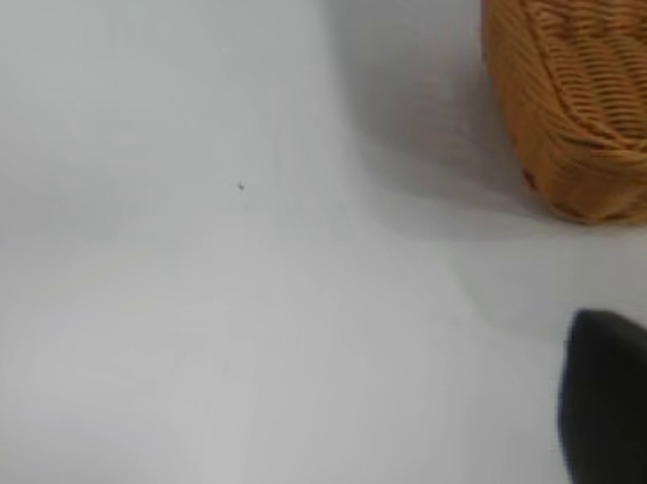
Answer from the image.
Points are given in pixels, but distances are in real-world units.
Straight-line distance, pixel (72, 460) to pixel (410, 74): 28.4 centimetres.
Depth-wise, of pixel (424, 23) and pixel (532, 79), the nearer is pixel (532, 79).
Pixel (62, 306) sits 40.4 centimetres from the camera.
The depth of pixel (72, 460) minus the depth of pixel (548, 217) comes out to -10.5 centimetres.
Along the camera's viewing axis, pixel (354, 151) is 48.1 centimetres out.
